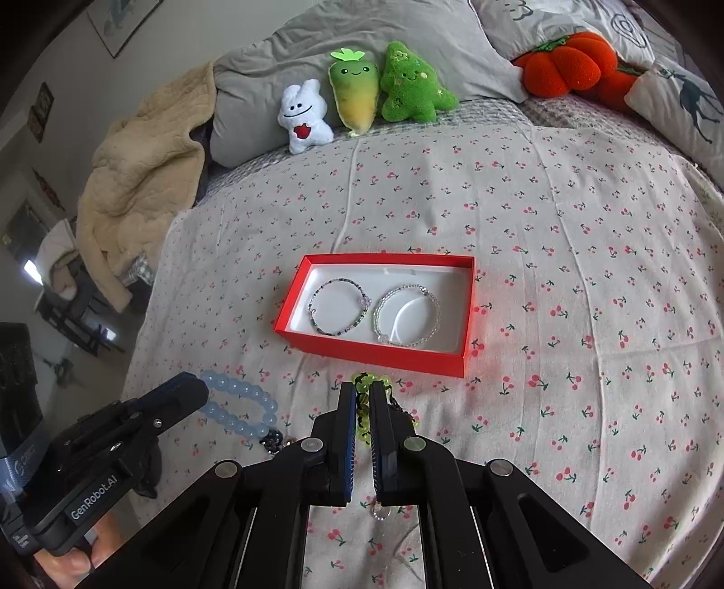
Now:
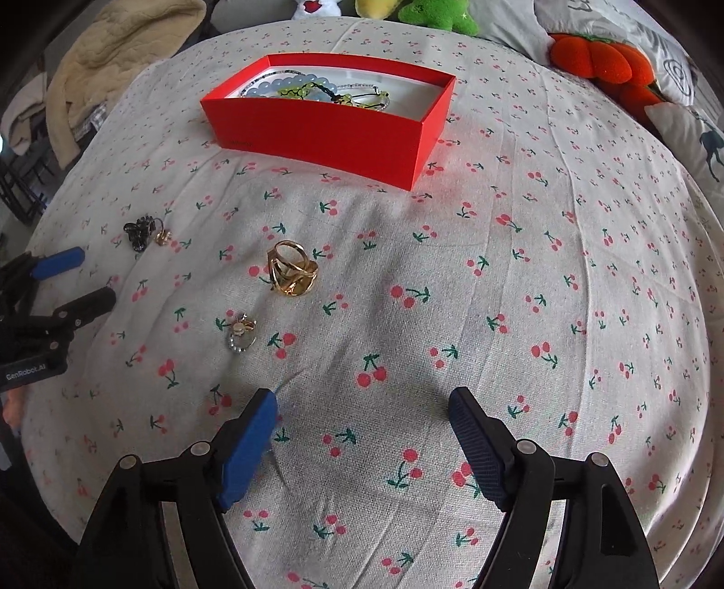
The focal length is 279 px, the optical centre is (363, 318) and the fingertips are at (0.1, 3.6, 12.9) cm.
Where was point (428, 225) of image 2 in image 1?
[481, 415]
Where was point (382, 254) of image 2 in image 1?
[455, 446]
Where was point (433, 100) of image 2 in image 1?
[464, 296]
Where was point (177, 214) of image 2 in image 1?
[296, 426]
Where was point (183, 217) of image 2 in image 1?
[303, 429]
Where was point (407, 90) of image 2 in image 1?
[440, 280]
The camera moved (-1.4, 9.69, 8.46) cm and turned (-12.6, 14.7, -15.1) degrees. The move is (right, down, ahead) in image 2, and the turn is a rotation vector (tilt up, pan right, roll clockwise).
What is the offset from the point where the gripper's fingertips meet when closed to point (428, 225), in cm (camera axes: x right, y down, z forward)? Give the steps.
Match in image 1: (481, 415)
Lens distortion: too large to triangulate
Estimated depth ≈ 14.9 cm
Right of the camera ≈ 3.7 cm
Down from the camera ≈ -5.3 cm
Offset = (right, down, depth) − fingertips = (3.7, -5.3, 14.9) − (0.1, 3.6, 12.9) = (3.6, -8.9, 2.0) cm
Between the fingers? no
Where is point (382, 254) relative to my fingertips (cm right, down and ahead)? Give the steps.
Match in image 1: (455, 446)
Lens distortion: too large to triangulate
Estimated depth ≈ 14.3 cm
Right of the camera = (x − centre x) × depth / focal length = (382 − 363) × 14.3 / 279 = 1.0 cm
Down from the camera = (y − centre y) × depth / focal length = (254 − 318) × 14.3 / 279 = -3.3 cm
Offset = (right, down, depth) − fingertips = (1.0, -3.3, 14.3) − (0.1, 3.6, 12.9) = (0.9, -6.9, 1.4) cm
Between the fingers? no
